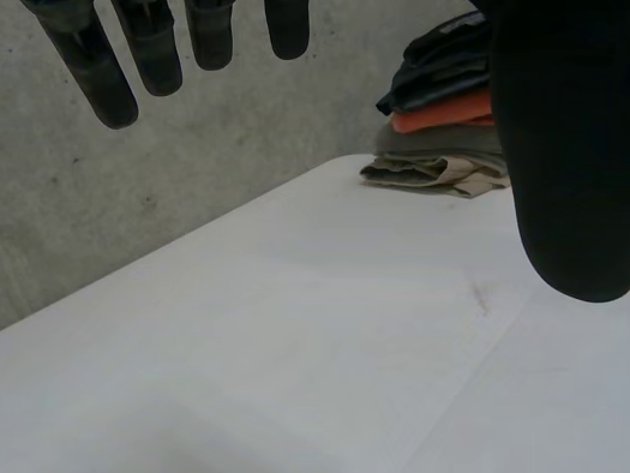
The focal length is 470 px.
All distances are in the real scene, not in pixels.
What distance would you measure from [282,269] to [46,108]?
1.245 ft

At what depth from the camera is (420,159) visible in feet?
2.13

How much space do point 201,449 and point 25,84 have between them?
1.695ft

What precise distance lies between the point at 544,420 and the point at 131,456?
0.27 metres

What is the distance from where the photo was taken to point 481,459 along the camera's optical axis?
10.20 inches

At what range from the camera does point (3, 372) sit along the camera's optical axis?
47.8 centimetres

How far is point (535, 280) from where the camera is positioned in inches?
15.90

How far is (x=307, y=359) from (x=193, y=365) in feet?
0.34

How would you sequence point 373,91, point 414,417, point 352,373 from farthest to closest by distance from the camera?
1. point 373,91
2. point 352,373
3. point 414,417

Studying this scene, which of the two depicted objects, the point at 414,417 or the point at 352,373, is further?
the point at 352,373

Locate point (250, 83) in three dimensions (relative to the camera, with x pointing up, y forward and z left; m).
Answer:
(0.272, 0.827, 0.115)

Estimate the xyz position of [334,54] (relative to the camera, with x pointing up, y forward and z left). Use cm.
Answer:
(37.7, 96.8, -3.9)

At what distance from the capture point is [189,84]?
29.13 inches

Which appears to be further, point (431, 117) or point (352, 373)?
point (431, 117)

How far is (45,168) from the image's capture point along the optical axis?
606 millimetres

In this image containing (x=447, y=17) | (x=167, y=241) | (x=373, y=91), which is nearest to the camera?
(x=167, y=241)

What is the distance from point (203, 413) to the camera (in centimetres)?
34.5

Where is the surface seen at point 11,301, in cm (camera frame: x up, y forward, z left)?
(-8.5, 59.5, 39.3)

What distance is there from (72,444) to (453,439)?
0.892ft

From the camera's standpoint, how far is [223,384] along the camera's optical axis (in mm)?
370

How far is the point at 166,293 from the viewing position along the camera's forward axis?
55.9 cm

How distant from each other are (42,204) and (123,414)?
1.211 ft

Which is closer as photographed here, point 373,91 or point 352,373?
point 352,373
